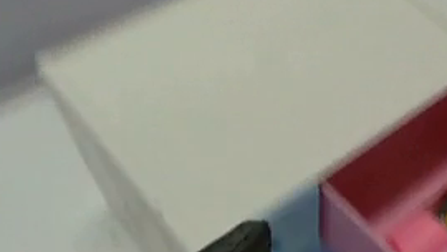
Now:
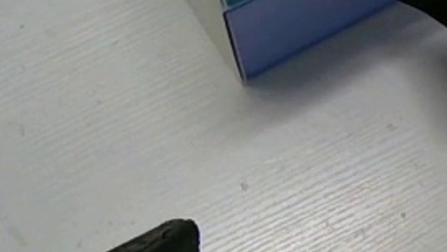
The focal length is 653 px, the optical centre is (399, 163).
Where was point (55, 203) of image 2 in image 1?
out of view
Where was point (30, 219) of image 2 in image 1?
out of view
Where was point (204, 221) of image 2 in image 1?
out of view
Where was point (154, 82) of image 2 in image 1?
out of view
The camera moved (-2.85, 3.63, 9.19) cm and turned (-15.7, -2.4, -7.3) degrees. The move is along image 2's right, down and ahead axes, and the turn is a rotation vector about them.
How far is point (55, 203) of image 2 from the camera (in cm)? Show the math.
Match in image 1: out of view, so can't triangulate
Estimated depth ≈ 34.6 cm
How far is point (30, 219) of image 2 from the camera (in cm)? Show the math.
Match in image 1: out of view, so can't triangulate
Estimated depth ≈ 34.2 cm
